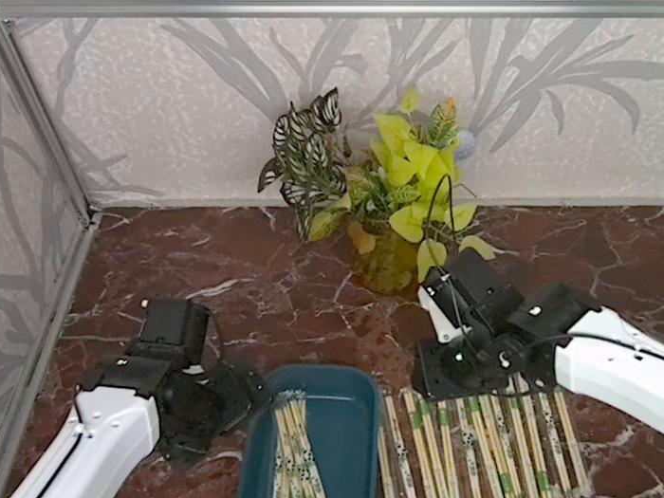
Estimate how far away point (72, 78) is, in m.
1.065
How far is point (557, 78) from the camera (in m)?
1.082
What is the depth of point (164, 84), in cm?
108.6
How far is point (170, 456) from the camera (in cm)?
79.0
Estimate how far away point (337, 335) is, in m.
1.068
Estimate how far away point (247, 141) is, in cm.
116.5
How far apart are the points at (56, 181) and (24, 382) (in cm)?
33.7
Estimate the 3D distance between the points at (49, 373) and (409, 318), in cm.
53.9
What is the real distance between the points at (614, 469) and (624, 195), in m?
0.535
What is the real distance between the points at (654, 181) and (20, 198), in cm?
105.9
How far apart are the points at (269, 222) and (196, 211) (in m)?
0.150
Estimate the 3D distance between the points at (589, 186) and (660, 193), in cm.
13.8
